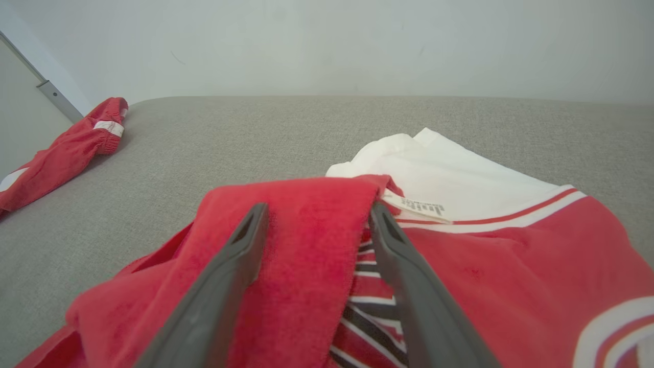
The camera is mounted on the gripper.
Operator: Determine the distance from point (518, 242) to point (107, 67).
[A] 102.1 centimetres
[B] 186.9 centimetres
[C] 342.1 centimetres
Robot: A
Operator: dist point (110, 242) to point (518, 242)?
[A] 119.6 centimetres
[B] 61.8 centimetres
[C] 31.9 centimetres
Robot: C
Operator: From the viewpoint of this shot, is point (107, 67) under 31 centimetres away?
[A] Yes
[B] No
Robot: B
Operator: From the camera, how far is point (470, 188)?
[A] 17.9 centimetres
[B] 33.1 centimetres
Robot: A
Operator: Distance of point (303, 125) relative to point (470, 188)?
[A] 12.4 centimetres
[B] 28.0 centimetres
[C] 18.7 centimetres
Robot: C
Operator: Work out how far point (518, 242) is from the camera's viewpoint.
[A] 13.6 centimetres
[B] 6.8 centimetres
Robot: A
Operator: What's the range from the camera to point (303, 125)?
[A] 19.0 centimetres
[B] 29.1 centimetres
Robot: B
